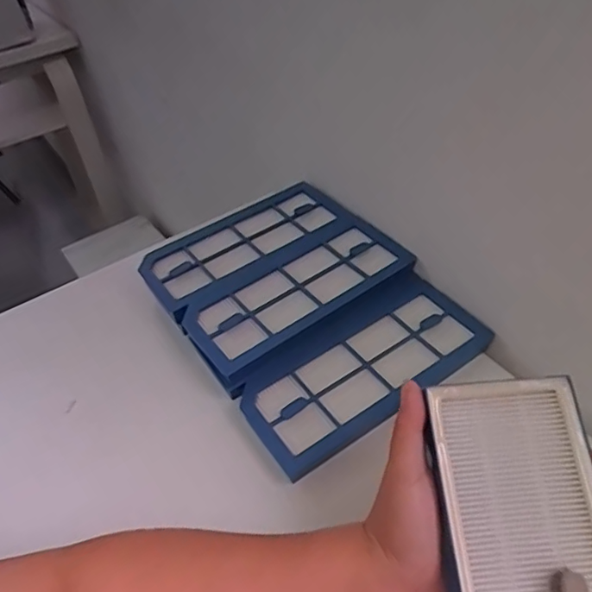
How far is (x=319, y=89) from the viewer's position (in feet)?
4.53

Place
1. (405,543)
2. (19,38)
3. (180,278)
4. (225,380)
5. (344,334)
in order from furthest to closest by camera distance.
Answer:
1. (19,38)
2. (180,278)
3. (344,334)
4. (225,380)
5. (405,543)

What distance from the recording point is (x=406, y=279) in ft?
1.59

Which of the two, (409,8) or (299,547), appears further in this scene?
(409,8)

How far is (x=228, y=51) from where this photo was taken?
117.0 cm

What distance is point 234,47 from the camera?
1181 mm

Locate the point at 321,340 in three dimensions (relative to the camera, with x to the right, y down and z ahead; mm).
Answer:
(21, 37, 449)

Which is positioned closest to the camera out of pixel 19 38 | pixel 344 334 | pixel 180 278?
pixel 344 334

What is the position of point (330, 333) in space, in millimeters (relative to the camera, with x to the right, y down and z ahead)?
(29, 32, 453)

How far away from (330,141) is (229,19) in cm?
41.2

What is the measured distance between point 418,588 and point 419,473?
0.06 meters

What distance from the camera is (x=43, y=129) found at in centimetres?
161.7

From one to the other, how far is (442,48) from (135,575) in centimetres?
123.0

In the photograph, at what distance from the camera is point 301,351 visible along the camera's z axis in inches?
17.41

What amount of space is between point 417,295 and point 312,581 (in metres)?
0.27

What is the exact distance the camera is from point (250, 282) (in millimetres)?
488

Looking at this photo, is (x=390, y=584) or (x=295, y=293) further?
(x=295, y=293)

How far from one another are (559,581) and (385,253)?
31.0 cm

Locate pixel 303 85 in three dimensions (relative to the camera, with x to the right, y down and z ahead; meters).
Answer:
(0.019, -0.533, 1.355)

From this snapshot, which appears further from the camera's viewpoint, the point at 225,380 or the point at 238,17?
the point at 238,17

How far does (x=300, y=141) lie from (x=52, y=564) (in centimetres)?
138.7

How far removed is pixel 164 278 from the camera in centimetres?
49.8

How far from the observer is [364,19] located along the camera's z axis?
1.18 meters
